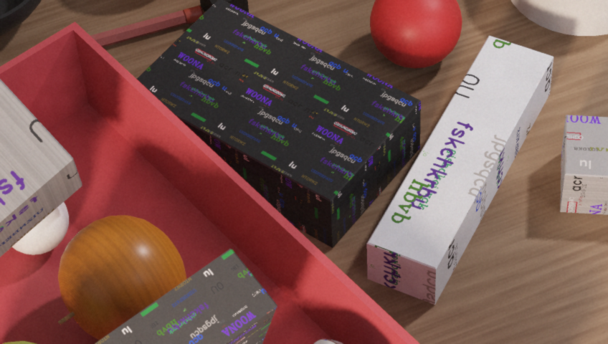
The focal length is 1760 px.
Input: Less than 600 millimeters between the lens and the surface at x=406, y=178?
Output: nope
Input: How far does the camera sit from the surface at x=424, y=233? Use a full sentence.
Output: The image puts the surface at x=424, y=233 at a depth of 1059 millimeters.
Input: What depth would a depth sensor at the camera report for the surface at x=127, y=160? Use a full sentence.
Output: The distance from the camera to the surface at x=127, y=160 is 1150 millimeters.
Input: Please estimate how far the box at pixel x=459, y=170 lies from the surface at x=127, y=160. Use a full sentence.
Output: Taking depth into account, the box at pixel x=459, y=170 and the surface at x=127, y=160 are 220 millimeters apart.
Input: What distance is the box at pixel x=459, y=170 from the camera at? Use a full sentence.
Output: The range from the camera to the box at pixel x=459, y=170 is 1088 millimeters.
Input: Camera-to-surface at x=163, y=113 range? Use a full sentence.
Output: From the lens, the surface at x=163, y=113 is about 1079 millimeters away.
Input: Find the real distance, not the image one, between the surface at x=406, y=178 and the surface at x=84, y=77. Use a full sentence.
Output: The 3D distance between the surface at x=406, y=178 and the surface at x=84, y=77 comes to 230 millimeters.
